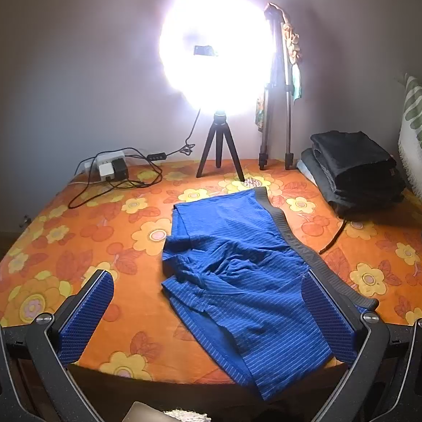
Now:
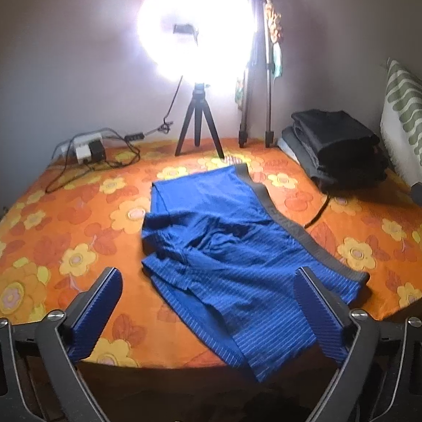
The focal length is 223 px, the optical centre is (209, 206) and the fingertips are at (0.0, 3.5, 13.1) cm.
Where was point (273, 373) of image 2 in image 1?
[277, 392]
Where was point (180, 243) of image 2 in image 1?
[199, 267]
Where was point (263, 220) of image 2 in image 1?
[279, 246]
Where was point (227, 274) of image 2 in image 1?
[242, 298]
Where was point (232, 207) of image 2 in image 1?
[250, 232]
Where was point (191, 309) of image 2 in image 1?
[206, 331]
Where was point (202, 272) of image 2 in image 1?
[219, 296]
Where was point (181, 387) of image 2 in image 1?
[191, 400]
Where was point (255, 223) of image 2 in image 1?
[271, 249]
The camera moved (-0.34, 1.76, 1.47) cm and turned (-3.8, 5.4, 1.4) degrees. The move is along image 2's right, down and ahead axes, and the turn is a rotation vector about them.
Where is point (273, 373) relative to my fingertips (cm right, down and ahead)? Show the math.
Match in image 1: (277, 392)
Lens distortion: too large to triangulate
Depth by eye: about 17.7 cm
Right of the camera: about 6.6 cm
Down from the camera: about 17.3 cm
From the fingertips = (right, down, depth) - fingertips = (6.6, 17.3, 17.7) - (0.0, 3.5, 13.1) = (6.6, 13.8, 4.6) cm
Between the fingers? no
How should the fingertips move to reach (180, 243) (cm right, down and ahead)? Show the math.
Match in image 1: (199, 267)
Lens distortion: small
Without the rotation = (199, 267) rotated by (3.8, -5.4, -1.4) degrees = (179, 252)
Disparity in y = 252 - 243 = 9 px, too small to triangulate
Depth by eye: about 31.3 cm
Right of the camera = (x - centre x) * depth / focal length = (180 - 209) * 31.3 / 223 = -4.1 cm
Down from the camera = (y - centre y) * depth / focal length = (243 - 206) * 31.3 / 223 = 5.2 cm
From the fingertips = (right, down, depth) - fingertips = (-4.1, 5.2, 31.3) - (0.0, 3.5, 13.1) = (-4.1, 1.7, 18.2) cm
Between the fingers? no
